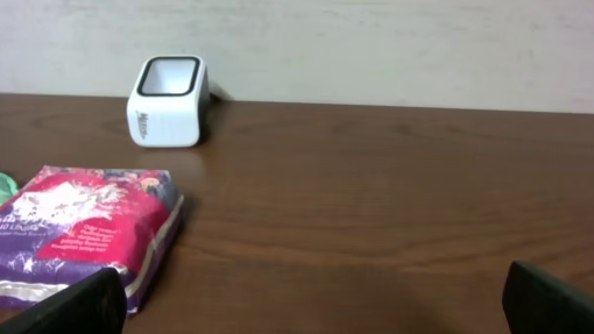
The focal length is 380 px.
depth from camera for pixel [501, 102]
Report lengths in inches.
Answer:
roughly 23.0 inches
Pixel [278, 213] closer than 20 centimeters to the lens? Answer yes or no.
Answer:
no
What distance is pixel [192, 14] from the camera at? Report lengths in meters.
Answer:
roughly 0.556 meters
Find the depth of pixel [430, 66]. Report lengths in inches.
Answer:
roughly 22.3 inches
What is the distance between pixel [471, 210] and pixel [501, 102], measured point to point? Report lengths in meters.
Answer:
roughly 0.296 meters
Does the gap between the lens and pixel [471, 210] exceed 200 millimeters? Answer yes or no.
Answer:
yes
